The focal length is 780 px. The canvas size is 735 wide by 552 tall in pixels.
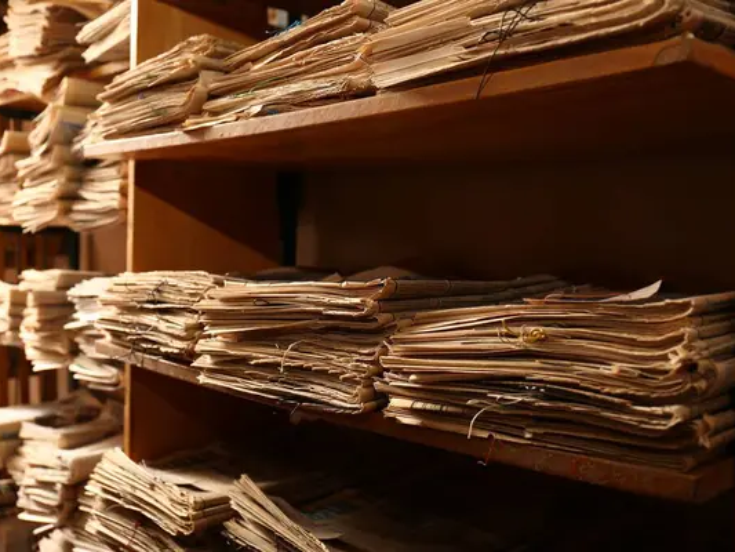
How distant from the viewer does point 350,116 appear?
1112 mm

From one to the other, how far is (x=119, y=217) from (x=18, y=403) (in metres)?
1.16

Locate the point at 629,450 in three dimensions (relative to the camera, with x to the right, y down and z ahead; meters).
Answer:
(0.29, 0.19, 0.87)

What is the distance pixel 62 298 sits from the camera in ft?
7.10

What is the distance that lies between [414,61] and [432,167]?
687 millimetres

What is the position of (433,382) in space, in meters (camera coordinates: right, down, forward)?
(0.09, 0.14, 1.03)

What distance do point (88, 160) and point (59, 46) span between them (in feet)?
1.16

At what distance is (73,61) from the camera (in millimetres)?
2220

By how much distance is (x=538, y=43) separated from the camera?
35.3 inches

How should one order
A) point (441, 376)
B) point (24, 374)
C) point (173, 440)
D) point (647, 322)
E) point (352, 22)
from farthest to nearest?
point (24, 374)
point (173, 440)
point (352, 22)
point (441, 376)
point (647, 322)

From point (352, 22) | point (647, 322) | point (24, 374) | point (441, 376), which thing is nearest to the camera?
point (647, 322)

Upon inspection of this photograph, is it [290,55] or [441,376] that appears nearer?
[441,376]

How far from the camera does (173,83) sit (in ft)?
5.02

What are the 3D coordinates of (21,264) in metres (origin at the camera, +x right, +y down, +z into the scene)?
(-1.21, -0.04, 2.71)

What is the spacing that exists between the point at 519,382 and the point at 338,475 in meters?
0.75

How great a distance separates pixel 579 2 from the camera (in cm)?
86

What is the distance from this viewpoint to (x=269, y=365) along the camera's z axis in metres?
1.28

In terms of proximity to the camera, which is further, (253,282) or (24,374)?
(24,374)

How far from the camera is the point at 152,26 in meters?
1.71

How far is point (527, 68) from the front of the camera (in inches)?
35.8

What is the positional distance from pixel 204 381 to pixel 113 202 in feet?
2.68

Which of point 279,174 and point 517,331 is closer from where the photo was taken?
point 517,331

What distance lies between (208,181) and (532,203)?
2.50ft
